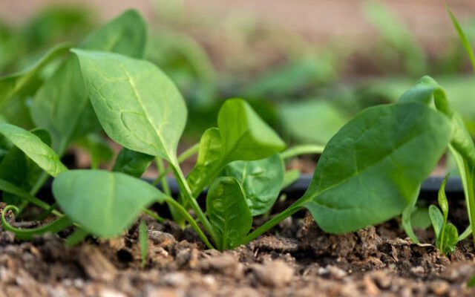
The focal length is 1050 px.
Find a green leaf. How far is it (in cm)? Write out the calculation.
Pixel: (375, 165)
Opposite edges: (315, 219), (436, 112)
Size in pixels = sqrt((436 - 315)^2 + (219 - 112)^2) = 162 px
Actual size: about 7.0 cm
Distance = focal length * actual size / size in pixels = 1050 * 7.0 / 162 = 45.4 cm
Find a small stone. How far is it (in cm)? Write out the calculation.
Pixel: (274, 273)
Opposite edges: (254, 273), (293, 273)
Size in pixels = 293 - 254 = 39 px
Actual size: about 1.6 cm
Distance = focal length * actual size / size in pixels = 1050 * 1.6 / 39 = 43.1 cm
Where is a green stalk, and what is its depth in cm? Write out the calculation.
Pixel: (193, 200)
Opposite edges: (171, 162), (216, 241)
Size in pixels = sqrt((216 - 171)^2 + (241 - 162)^2) = 91 px
Actual size: about 4.3 cm
Distance = focal length * actual size / size in pixels = 1050 * 4.3 / 91 = 49.6 cm
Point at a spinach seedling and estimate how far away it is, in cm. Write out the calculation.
Pixel: (442, 224)
Opposite edges: (445, 177), (447, 253)
Size in pixels = sqrt((447 - 445)^2 + (253 - 177)^2) = 76 px
Actual size: about 3.6 cm
Distance = focal length * actual size / size in pixels = 1050 * 3.6 / 76 = 49.7 cm
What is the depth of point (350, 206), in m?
0.461
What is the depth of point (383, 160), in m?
0.453
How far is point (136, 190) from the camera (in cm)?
42.9
